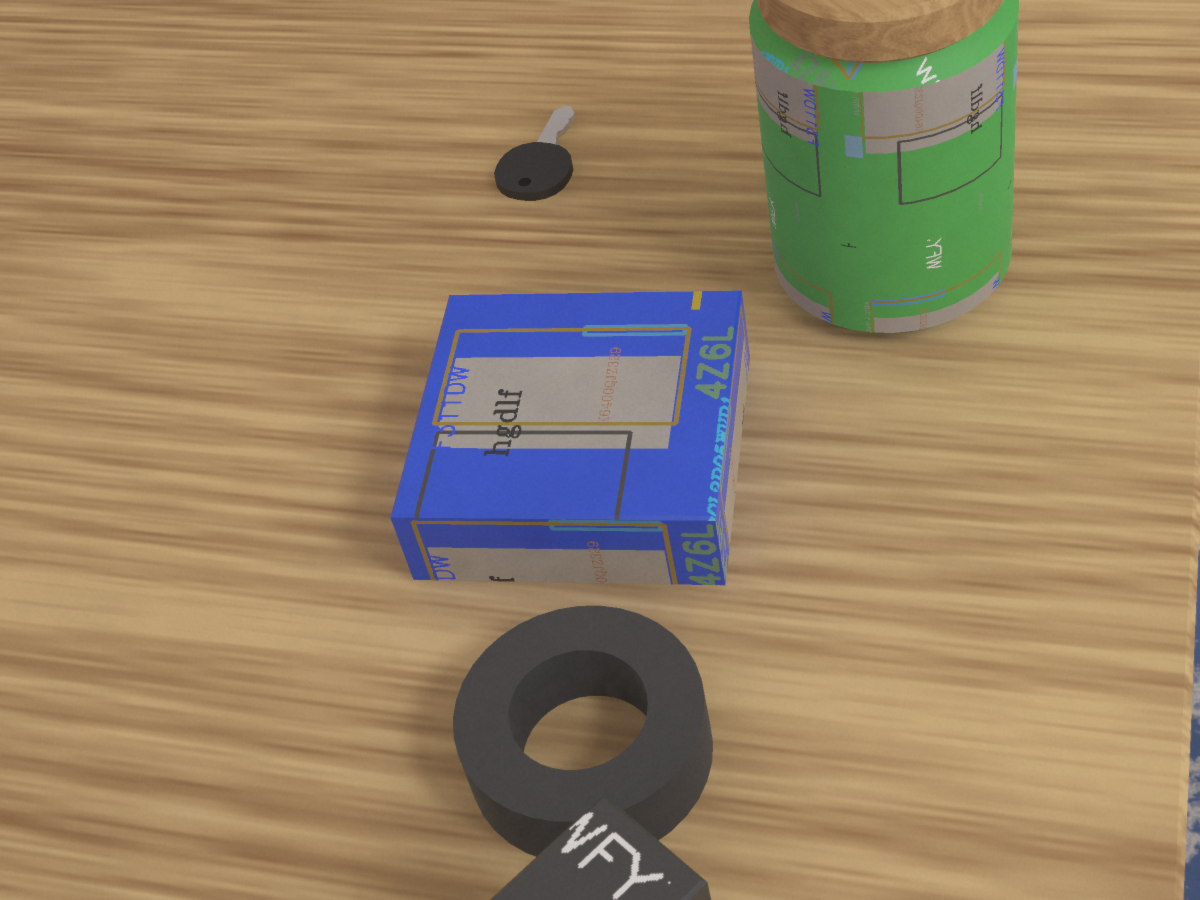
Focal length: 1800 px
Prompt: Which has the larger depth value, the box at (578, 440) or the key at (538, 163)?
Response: The key sits farther back.

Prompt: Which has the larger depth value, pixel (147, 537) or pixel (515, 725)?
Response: Pixel (147, 537) sits farther back.

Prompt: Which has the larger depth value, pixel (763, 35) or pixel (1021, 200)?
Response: Pixel (1021, 200) sits farther back.

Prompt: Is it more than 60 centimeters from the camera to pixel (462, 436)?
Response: no

